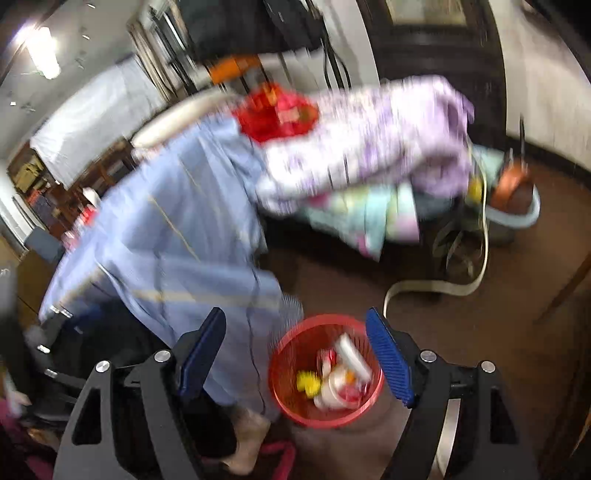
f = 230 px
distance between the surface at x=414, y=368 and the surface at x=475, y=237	29 inches
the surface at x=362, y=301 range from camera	23 inches
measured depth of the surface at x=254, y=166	22 inches
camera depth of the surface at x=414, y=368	3 inches
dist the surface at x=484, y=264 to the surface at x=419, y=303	8 inches
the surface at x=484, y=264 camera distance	16 inches
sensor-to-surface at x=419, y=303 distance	21 inches
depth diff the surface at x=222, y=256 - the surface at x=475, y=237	-5 inches
